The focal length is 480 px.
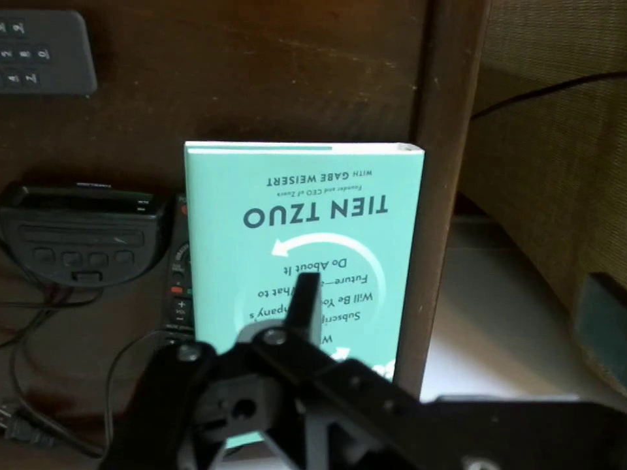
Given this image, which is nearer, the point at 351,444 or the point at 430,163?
the point at 351,444

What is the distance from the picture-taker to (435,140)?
0.334 meters

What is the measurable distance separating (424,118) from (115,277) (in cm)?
23.9

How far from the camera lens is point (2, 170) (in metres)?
0.335

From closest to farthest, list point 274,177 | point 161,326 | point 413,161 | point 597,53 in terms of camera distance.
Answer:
point 274,177 → point 413,161 → point 161,326 → point 597,53

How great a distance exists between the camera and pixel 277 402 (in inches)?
4.59

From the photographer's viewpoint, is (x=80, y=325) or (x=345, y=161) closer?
(x=345, y=161)

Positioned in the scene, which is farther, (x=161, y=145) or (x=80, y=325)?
(x=80, y=325)

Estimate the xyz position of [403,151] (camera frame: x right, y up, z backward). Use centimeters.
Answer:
(6.3, 5.8, -32.8)

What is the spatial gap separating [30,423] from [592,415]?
0.441 m

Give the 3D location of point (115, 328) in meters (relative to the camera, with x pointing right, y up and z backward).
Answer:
(-0.153, -0.072, -0.388)

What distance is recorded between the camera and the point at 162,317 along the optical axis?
364 millimetres

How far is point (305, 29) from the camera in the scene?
1.040 ft

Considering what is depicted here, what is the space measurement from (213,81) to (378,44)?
113 millimetres

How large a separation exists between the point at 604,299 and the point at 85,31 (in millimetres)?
294

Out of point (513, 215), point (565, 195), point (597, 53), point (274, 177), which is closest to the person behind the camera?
point (274, 177)

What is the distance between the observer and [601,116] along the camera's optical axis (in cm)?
51.6

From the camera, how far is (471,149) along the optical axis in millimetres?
852

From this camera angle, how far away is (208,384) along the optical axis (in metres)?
0.105

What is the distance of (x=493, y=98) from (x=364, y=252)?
1.822ft

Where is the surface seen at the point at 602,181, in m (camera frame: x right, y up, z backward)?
(0.302, 0.056, -0.476)

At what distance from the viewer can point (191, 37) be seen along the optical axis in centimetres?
31.3

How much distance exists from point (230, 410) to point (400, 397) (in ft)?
0.155
